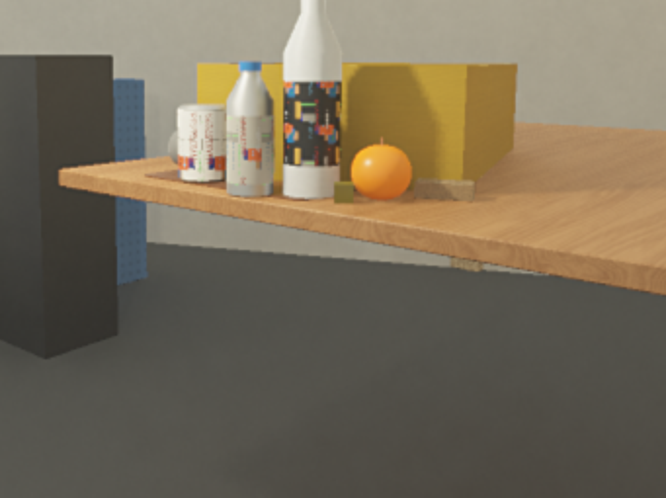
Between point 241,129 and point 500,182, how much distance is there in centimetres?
41.7

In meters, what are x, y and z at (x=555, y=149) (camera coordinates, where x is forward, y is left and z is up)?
(1.631, -0.451, 0.207)

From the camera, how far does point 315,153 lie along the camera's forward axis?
39.23 inches

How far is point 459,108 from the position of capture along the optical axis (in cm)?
103.7

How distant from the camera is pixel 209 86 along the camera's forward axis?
1.146m

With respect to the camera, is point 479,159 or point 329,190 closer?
point 329,190

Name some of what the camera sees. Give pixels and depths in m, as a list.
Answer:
- can [202,143]: 1.089 m
- box [444,190]: 1.028 m
- bottle [311,94]: 0.978 m

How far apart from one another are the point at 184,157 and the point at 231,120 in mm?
137

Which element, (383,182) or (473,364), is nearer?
(383,182)

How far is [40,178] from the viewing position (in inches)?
101.72

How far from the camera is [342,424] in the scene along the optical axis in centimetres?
237.5

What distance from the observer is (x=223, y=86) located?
113.9cm

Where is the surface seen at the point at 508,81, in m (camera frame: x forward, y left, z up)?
(1.459, -0.324, 0.313)

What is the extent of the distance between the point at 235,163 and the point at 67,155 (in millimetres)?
1851

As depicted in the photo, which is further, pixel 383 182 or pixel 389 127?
pixel 389 127

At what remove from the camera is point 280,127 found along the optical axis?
112.4 centimetres

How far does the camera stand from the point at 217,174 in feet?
3.640

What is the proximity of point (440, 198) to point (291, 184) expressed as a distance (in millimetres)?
193
